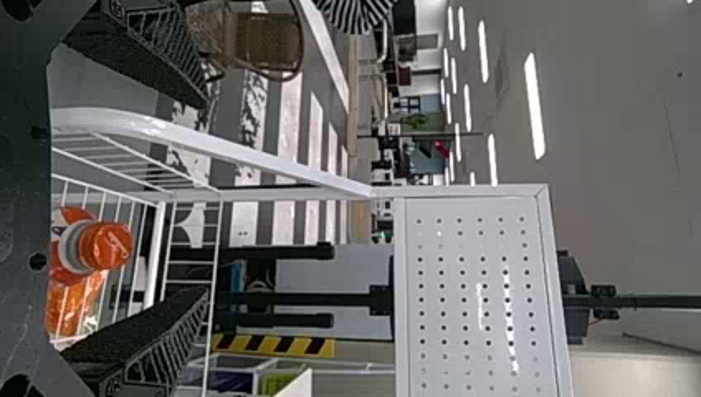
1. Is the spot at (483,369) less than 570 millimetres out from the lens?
Yes
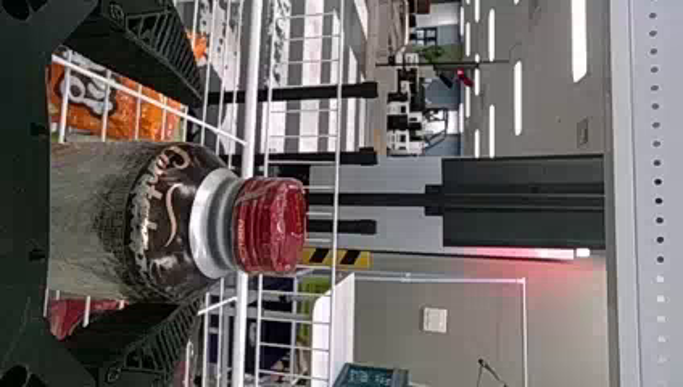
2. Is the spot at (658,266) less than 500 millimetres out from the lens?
Yes
